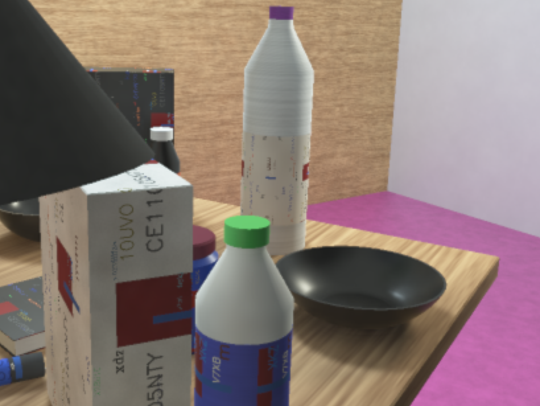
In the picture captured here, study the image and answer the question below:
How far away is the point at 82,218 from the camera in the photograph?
1.298 ft

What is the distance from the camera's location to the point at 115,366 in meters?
0.415

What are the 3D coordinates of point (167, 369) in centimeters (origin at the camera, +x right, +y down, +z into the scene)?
(-6.3, 10.1, 43.2)

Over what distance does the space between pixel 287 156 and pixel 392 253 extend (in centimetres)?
17.7

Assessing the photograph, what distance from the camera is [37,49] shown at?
26.7cm

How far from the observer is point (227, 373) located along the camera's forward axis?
1.494 feet

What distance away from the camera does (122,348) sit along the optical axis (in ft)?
1.358

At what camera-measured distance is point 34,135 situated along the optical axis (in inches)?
9.80

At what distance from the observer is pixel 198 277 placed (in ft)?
2.050

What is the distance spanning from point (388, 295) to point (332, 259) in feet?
0.253

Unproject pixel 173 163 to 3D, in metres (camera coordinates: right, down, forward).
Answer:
(-0.130, -0.053, 0.942)

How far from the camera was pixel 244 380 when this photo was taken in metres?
0.455
